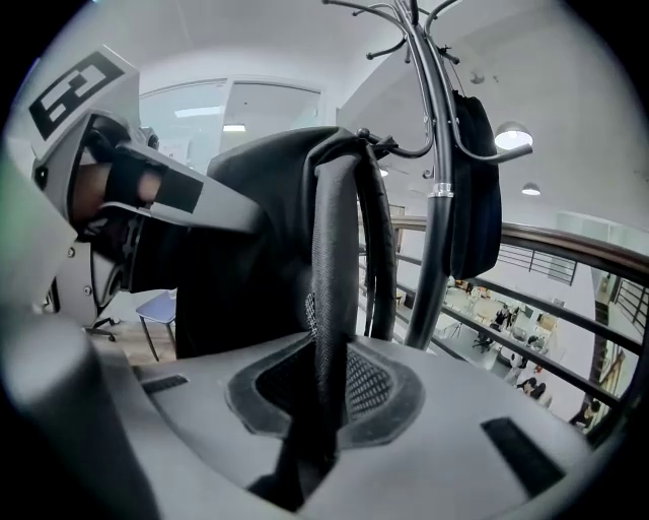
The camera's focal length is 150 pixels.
(1) For this image, is the camera closer to the spot at (443, 224) or not, when compared with the spot at (230, 272)? Return a boolean.
Solution: False
(2) Which is closest to the camera between the rack near (435, 193) and the spot at (426, 299)?
Solution: The rack near (435, 193).
(3) The spot at (425, 268) nearer to the lens than the spot at (459, 190)? Return a boolean.
Solution: False
(4) The spot at (426, 299) from the spot at (300, 195), distance?
Solution: 23.8 cm.
(5) depth check: the spot at (300, 195) beyond the spot at (437, 295)? Return a boolean.
Solution: False
